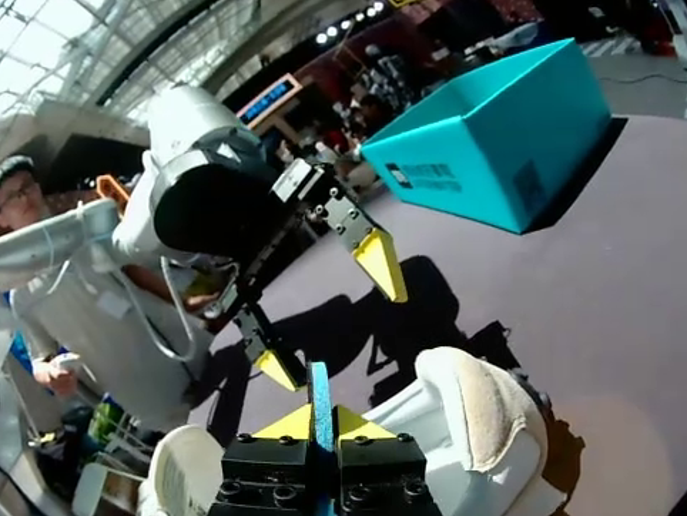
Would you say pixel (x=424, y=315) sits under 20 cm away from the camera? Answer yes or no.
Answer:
no
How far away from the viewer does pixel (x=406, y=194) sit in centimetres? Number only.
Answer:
54.4
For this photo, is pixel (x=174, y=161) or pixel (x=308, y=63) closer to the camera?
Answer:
pixel (x=174, y=161)
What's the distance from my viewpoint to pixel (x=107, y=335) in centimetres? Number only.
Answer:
54.6
